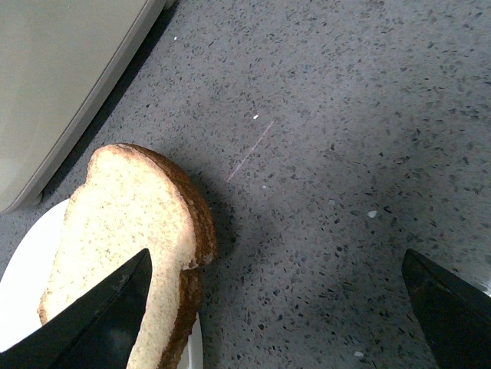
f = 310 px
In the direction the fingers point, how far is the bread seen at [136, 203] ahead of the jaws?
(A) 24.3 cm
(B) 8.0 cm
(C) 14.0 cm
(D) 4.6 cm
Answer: (D) 4.6 cm
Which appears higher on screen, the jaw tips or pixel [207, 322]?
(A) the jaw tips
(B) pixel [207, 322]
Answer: (A) the jaw tips
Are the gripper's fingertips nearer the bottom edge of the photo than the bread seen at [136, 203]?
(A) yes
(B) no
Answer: (A) yes
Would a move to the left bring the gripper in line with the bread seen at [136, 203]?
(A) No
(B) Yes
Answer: (B) Yes
